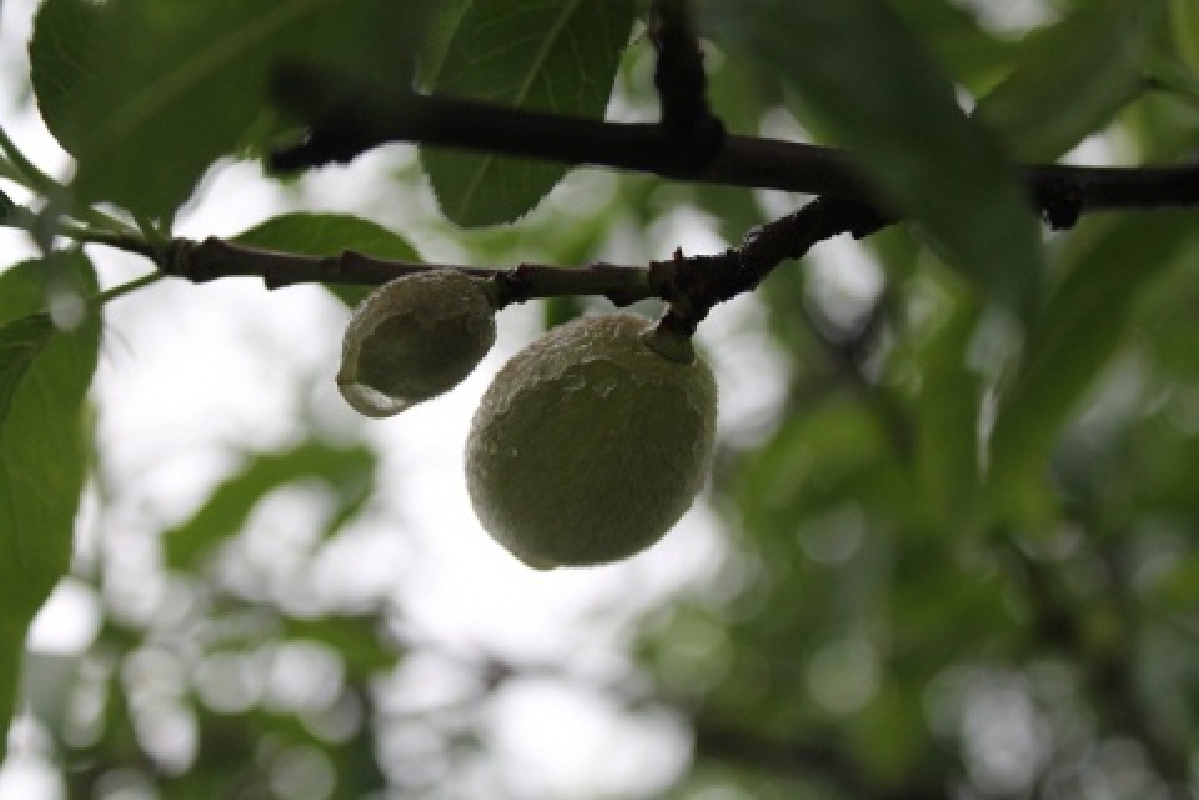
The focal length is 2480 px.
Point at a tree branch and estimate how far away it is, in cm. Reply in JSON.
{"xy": [540, 281], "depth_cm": 27.4}
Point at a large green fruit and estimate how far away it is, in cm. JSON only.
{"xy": [590, 443], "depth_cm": 27.8}
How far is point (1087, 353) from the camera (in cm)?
40.1
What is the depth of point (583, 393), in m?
0.279
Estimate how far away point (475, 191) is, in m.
0.298
